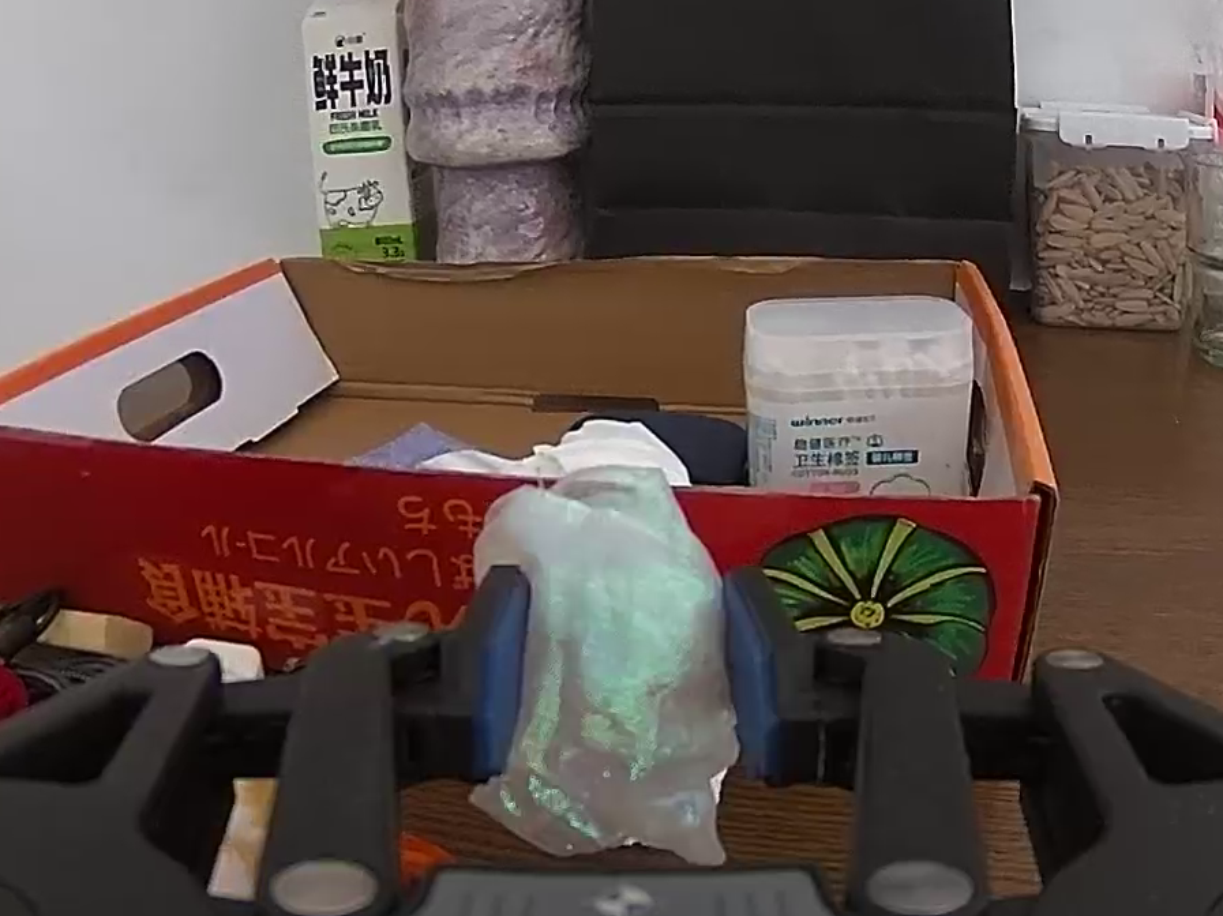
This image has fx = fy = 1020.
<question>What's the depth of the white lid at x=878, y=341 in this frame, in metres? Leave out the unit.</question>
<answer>0.274</answer>
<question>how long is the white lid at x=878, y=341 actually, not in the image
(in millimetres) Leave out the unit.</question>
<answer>64</answer>
